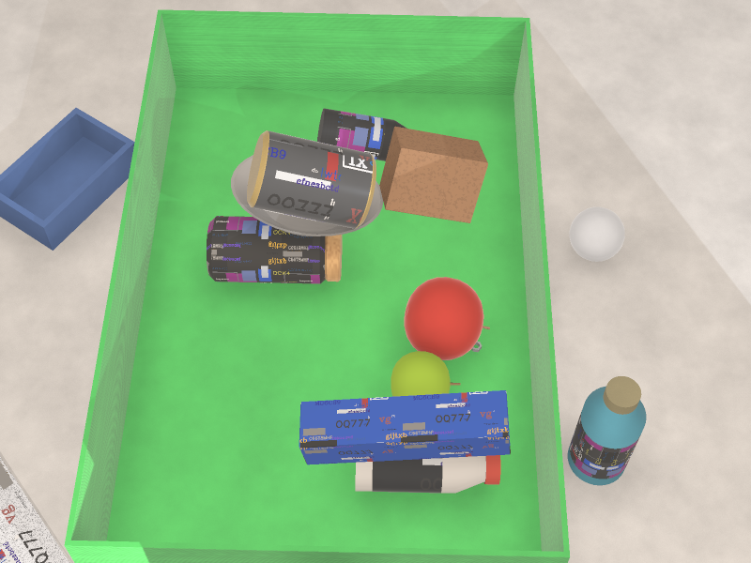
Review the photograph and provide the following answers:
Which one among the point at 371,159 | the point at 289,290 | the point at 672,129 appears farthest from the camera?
the point at 672,129

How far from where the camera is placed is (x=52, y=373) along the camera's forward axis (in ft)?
3.72

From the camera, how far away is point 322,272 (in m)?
1.15

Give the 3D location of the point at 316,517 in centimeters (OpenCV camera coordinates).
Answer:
(-5.3, 21.5, 105.3)

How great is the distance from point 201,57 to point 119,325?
37.0 cm

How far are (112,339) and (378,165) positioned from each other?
15.04 inches

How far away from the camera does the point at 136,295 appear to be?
1145 millimetres

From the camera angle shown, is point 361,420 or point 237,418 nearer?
point 361,420

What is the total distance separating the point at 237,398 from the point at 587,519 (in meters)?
0.35

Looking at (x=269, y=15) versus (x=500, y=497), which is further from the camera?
(x=269, y=15)

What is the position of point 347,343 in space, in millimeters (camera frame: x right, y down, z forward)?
(-28, 62, 1153)

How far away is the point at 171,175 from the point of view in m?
1.27

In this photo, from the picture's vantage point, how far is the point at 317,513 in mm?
1055

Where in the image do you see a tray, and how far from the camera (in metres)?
[64,177], 1.265 metres

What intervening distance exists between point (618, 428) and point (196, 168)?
554 mm

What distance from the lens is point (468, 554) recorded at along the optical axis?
91.4cm

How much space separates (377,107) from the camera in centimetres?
132.5

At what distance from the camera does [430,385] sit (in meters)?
1.07

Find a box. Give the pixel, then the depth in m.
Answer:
(433, 174), 1.124 m
